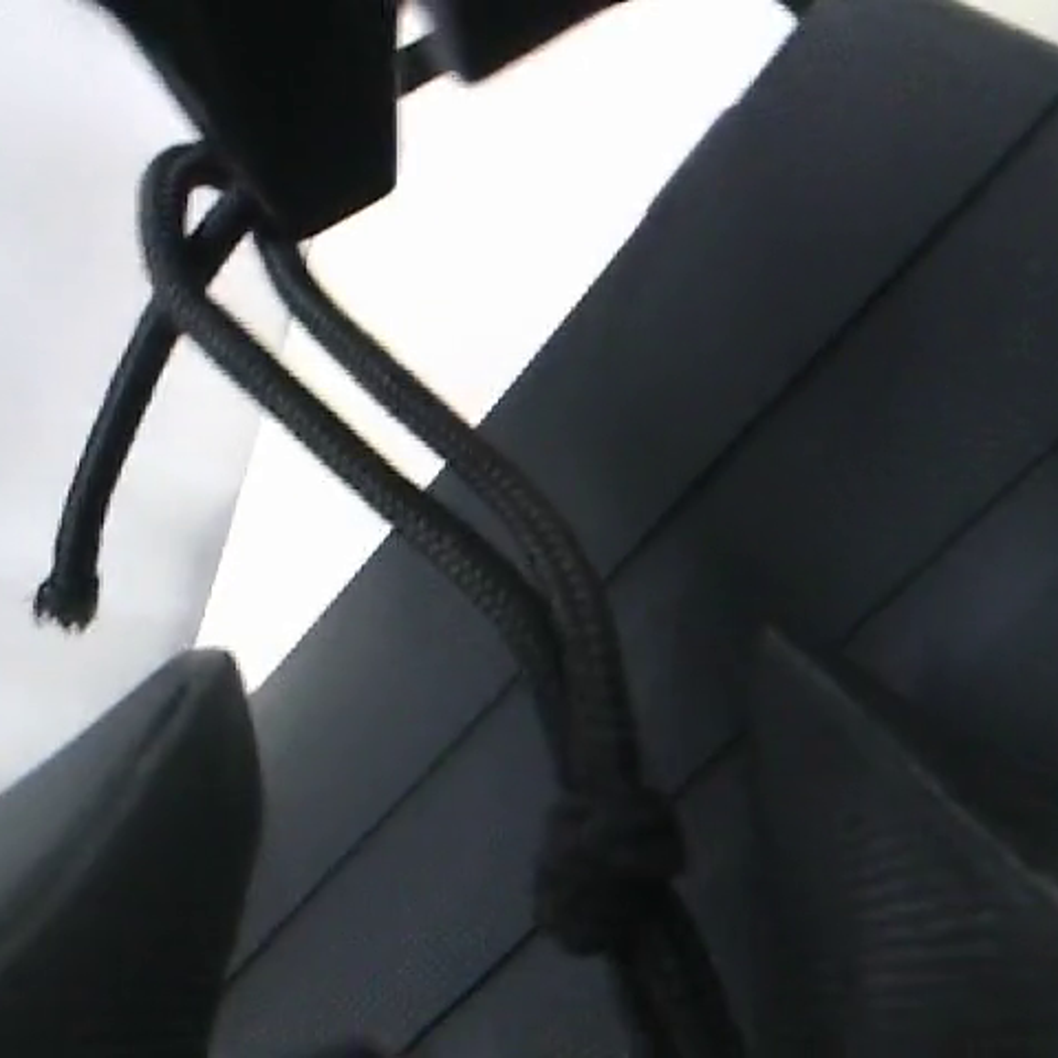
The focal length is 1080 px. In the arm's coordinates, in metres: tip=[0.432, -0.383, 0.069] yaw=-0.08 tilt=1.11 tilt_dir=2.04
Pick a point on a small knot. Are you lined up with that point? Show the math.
Small knot: pixel (69, 600)
Going straight down, the gripper lands at: (731, 827)
Gap right in the image ≈ -0.108 m
Gap up in the image ≈ 0.051 m
Image right, in the arm's axes = (cos(yaw), sin(yaw)) = (cos(-0.08), sin(-0.08)) = (0.997, -0.080)
Image up, in the arm's axes = (-sin(yaw), cos(yaw)) = (0.080, 0.997)
Move = gap right × image right + gap up × image up = -0.108 × (0.997, -0.080) + 0.051 × (0.080, 0.997) = (-0.104, 0.059) m
Target = tip + move = (0.432, -0.383) + (-0.104, 0.059) = (0.328, -0.324) m
Length of the move = √((-0.104)² + 0.059²) = 0.120 m
Lined up (within 0.02 m)? 0.120 ≥ 0.02, so no
